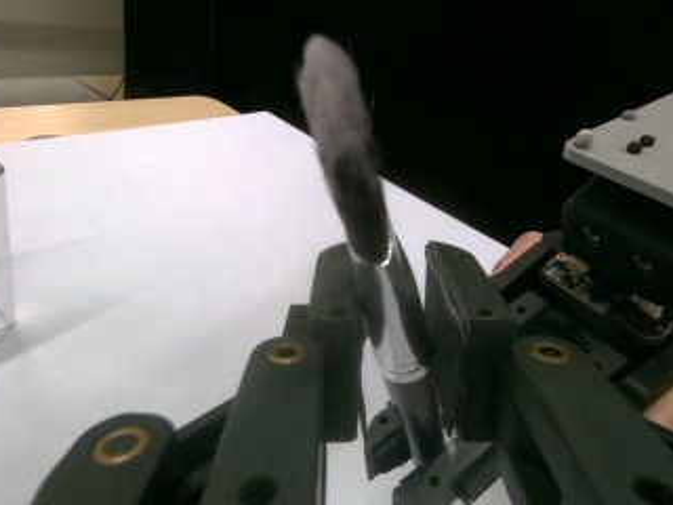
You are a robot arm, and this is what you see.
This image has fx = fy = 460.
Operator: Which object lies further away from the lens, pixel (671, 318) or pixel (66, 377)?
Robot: Pixel (66, 377)
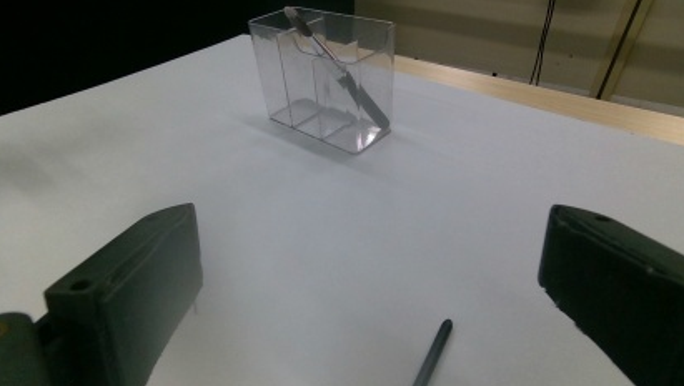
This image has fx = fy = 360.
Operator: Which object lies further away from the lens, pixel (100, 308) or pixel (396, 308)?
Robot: Pixel (396, 308)
